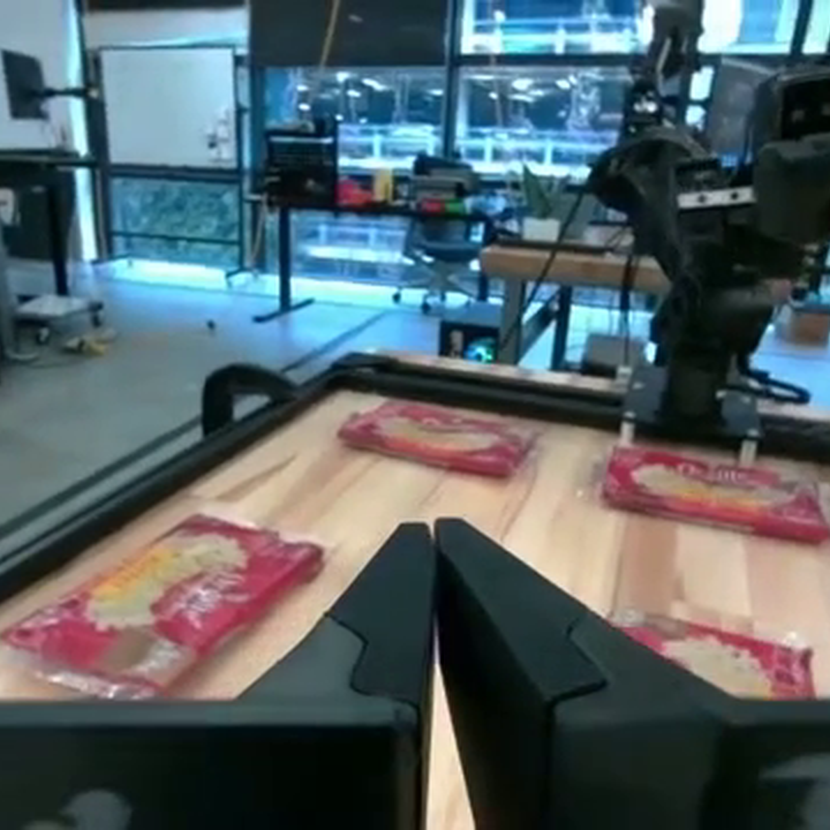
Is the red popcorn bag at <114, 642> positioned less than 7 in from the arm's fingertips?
nope
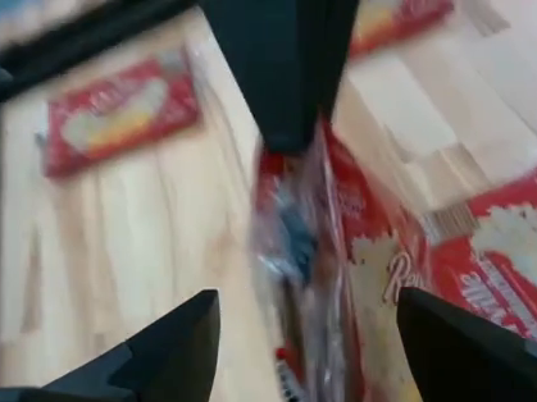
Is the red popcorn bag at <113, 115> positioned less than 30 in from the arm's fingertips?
yep
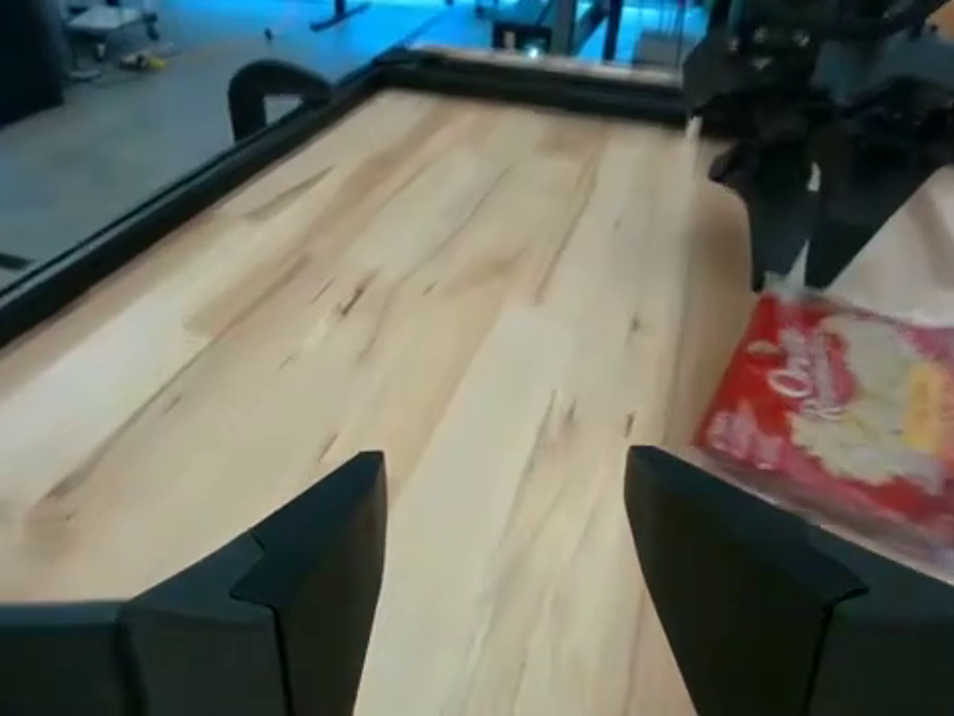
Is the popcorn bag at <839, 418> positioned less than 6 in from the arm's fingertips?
nope
